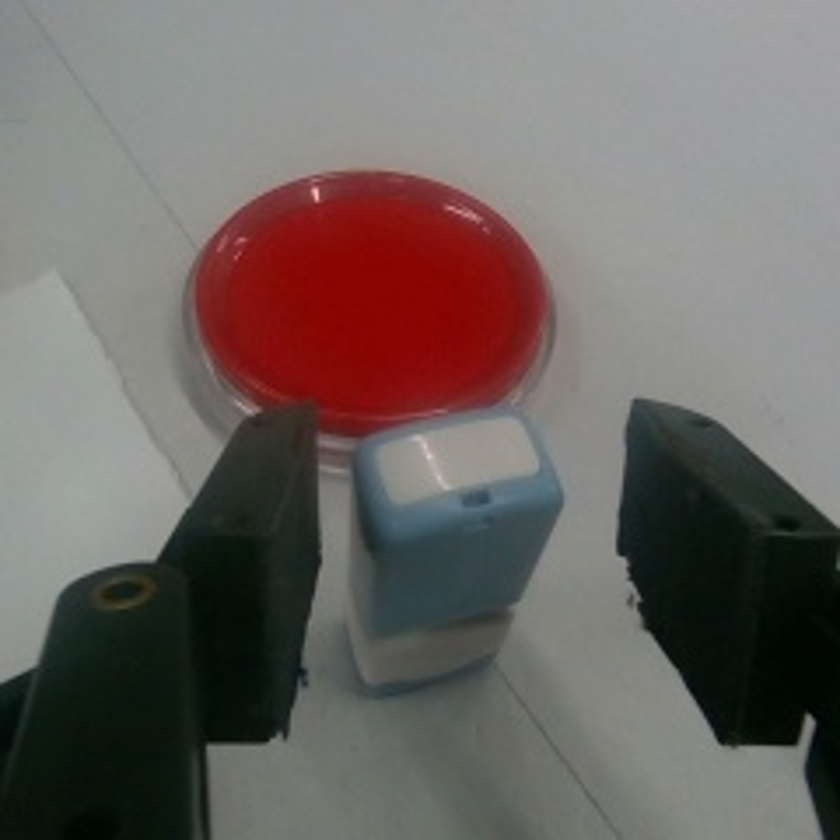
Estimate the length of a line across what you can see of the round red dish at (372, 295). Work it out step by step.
True size ≈ 7.4 cm
Edges: (199, 338), (533, 260)
Apparent size = sqrt((533 - 199)^2 + (338 - 260)^2) = 343 px
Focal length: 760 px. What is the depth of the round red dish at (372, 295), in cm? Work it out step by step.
Depth = focal length * true size / apparent size = 760 * 7.4 / 343 = 16.4 cm
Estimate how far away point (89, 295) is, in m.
0.177
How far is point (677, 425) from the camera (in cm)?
8.9
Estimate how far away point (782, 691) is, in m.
0.071
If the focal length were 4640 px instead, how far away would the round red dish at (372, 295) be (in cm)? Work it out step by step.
Depth = focal length * true size / apparent size = 4640 * 7.4 / 343 = 100.1 cm
